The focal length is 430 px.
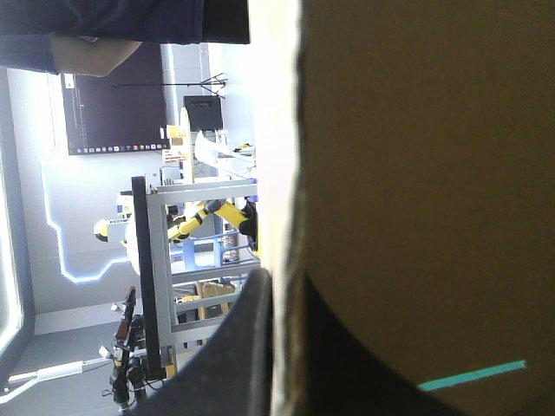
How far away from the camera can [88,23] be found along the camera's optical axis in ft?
2.729

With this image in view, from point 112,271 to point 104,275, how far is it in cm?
8.7

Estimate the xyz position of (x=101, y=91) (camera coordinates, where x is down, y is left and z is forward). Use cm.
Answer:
(-93.3, 168.4, 422.5)

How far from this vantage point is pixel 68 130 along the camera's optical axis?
13.893ft

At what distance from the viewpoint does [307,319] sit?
0.087 meters

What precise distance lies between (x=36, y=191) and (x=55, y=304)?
1.220 metres

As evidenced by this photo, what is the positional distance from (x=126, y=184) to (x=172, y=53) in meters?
1.418

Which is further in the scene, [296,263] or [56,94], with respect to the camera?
[56,94]

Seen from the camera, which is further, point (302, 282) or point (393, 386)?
point (302, 282)

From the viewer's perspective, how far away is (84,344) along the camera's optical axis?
425.8 centimetres

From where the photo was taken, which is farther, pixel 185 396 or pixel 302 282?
pixel 302 282

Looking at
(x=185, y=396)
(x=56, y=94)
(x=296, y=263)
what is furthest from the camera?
(x=56, y=94)

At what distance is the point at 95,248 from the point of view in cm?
453.7

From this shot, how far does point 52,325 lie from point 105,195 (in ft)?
4.789

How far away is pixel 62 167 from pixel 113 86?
967 mm

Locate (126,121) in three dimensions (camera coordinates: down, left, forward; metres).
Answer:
(-0.650, 1.481, 4.314)

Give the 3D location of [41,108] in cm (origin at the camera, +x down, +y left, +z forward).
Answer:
(-76.3, 227.9, 424.1)

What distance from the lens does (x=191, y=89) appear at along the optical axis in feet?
14.391

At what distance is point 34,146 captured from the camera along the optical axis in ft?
14.031

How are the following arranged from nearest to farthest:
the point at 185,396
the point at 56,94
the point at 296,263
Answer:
the point at 185,396, the point at 296,263, the point at 56,94

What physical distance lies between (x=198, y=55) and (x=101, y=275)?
2.521m

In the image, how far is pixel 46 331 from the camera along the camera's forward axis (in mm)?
4468

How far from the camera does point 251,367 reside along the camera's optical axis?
0.071 m
